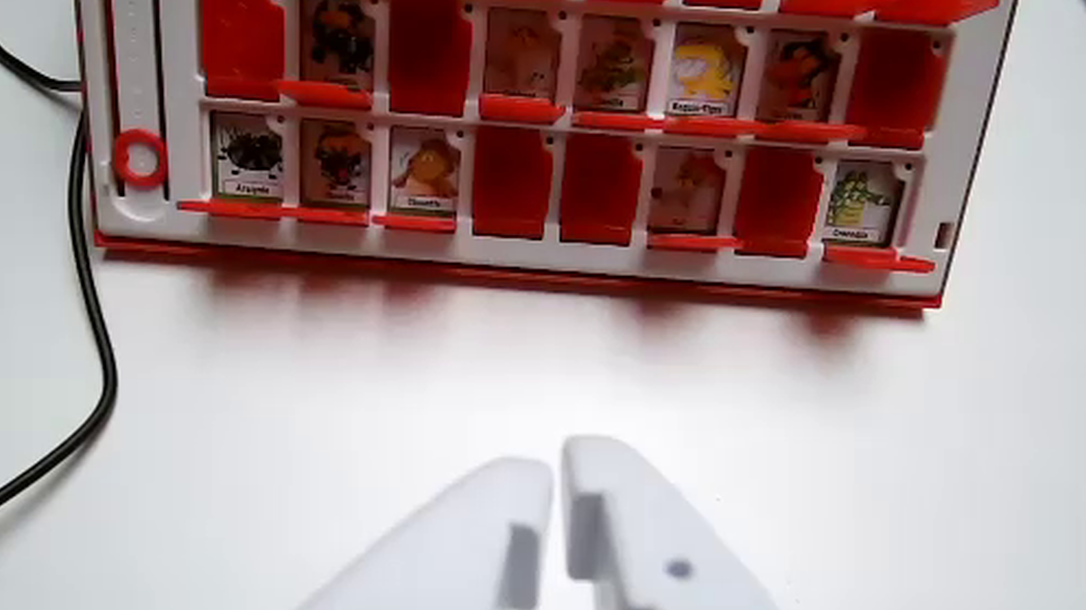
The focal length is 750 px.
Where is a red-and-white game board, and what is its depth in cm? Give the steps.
Location: (536, 217)
Edges: (88, 97), (990, 97)
Span in the image = 990 - 88 = 902 px
Physical span ≈ 30.6 cm
Depth = focal length * physical span / span in the image = 750 * 30.6 / 902 = 25.4 cm
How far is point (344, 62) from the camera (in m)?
0.260
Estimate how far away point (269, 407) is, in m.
0.257
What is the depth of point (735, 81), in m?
0.260
